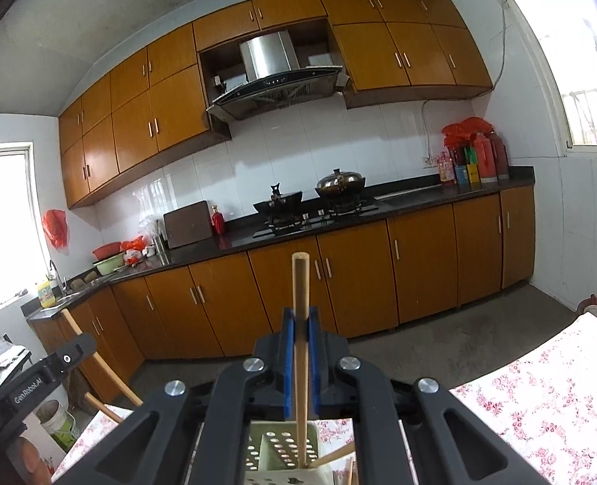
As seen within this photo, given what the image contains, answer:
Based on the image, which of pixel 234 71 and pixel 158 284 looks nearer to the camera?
pixel 158 284

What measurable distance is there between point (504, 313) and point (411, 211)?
92.3 cm

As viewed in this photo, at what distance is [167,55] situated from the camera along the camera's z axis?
48.87 inches

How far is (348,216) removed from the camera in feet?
4.326

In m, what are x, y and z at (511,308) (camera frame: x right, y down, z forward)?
(1.367, 0.408, 1.150)

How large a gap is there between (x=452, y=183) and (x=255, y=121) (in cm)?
151.5

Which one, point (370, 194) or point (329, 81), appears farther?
point (370, 194)

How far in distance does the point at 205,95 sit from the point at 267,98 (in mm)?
398

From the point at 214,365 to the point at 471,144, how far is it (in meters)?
2.342

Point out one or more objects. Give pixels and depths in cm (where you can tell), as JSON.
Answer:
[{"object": "holder", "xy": [285, 479]}, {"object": "cabinets", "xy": [355, 280], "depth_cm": 132.2}]

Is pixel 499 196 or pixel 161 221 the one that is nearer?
pixel 499 196

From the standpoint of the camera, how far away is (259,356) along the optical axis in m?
0.083

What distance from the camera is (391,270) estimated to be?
51.10 inches

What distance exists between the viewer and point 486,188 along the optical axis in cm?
117.8

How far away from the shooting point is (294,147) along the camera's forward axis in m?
1.718

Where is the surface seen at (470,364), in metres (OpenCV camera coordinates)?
(0.848, 0.592, 0.929)

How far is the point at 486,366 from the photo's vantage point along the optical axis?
2.845 feet

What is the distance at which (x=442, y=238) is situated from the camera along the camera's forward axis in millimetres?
1236
